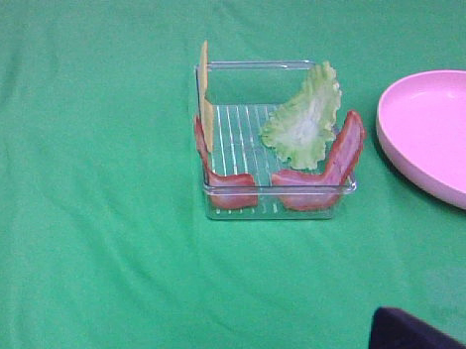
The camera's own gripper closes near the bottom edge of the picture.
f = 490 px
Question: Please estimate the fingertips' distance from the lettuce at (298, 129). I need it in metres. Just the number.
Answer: 0.442

